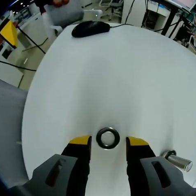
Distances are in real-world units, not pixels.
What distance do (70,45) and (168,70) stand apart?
248 millimetres

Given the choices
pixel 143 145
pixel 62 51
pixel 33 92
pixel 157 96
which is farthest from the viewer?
pixel 62 51

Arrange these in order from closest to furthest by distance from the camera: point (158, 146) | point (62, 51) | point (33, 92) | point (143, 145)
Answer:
point (143, 145) < point (158, 146) < point (33, 92) < point (62, 51)

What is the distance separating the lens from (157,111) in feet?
0.404

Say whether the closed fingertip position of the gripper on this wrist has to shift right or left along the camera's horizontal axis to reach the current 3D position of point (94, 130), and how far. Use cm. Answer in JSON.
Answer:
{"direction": "left", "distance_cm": 2.1}

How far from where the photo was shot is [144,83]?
14.0 cm

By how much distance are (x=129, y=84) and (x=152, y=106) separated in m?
0.057

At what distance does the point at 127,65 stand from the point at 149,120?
108 millimetres

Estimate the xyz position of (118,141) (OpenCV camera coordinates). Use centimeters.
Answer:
(2.9, 6.5, 11.6)

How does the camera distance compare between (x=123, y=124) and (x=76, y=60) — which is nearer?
(x=123, y=124)

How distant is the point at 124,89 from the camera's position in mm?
140

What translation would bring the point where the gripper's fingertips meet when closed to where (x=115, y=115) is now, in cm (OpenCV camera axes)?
(1.3, -3.8, 0.6)

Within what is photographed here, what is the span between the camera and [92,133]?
0.125m

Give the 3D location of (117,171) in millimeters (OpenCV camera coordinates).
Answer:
(28, 120, 101)

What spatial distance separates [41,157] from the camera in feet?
0.380

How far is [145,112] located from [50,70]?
208 millimetres

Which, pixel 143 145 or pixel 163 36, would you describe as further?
pixel 163 36

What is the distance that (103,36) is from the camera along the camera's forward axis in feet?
0.613

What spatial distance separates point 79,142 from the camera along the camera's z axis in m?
0.082

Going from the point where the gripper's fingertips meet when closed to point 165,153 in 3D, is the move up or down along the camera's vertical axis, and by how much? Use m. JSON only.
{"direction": "down", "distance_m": 0.033}

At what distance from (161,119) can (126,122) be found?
0.221 ft

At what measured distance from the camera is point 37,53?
1253 millimetres

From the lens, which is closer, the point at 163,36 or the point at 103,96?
the point at 103,96

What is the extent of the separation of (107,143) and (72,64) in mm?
159

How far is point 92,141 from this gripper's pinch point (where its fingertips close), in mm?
23

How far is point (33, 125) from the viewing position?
137mm

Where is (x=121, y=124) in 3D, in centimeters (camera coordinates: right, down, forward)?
(3.6, 4.0, 12.4)
